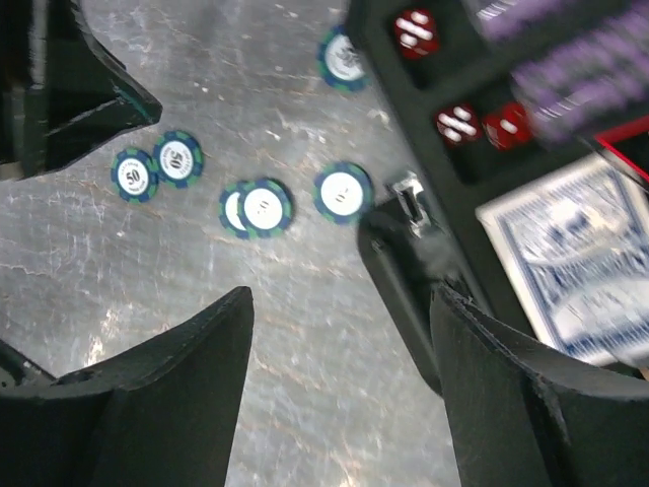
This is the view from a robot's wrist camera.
Could you work out the distance between point x=338, y=21 and the case @ x=471, y=178?
[a] 21.6 centimetres
[b] 13.0 centimetres
[c] 7.8 centimetres
[d] 4.7 centimetres
Answer: b
the depth at the case @ x=471, y=178?
[a] 33.0 centimetres
[b] 21.4 centimetres
[c] 50.8 centimetres
Answer: b
Need to know the nearer one: point x=445, y=323 or point x=625, y=203.
[a] point x=445, y=323
[b] point x=625, y=203
Answer: a
